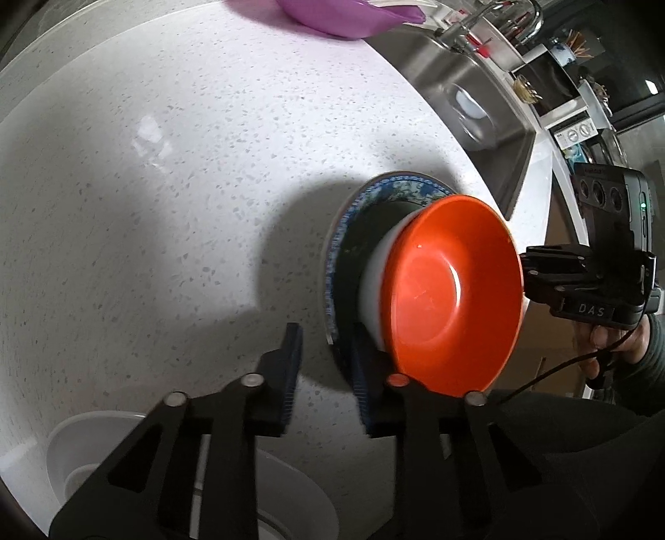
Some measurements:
Q: Is the spot at pixel (349, 476) or the spot at pixel (486, 200) the nearer one?
(A) the spot at pixel (486, 200)
(B) the spot at pixel (349, 476)
A: B
Q: What's the depth to the spot at pixel (205, 76)?
(A) 13.3 cm
(B) 19.9 cm
A: A
Q: Which of the spot at pixel (278, 58) and the spot at pixel (247, 381) is the camera farther from?
(A) the spot at pixel (247, 381)
(B) the spot at pixel (278, 58)
A: B
Q: I need the actual distance from the spot at pixel (254, 119) to the spot at pixel (278, 58), not the on-screen one.
(A) 4.5 cm
(B) 7.8 cm
(C) 13.6 cm
A: B
Q: Does the spot at pixel (300, 82) lie beyond 29 cm of the camera?
(A) Yes
(B) No
A: B
Q: Compute the norm of the vector from the spot at pixel (349, 476) to the spot at pixel (486, 200).
(A) 16.3 cm
(B) 29.0 cm
A: B
Q: i need the depth for the spot at pixel (254, 119)
(A) 27.3 cm
(B) 14.4 cm
A: B
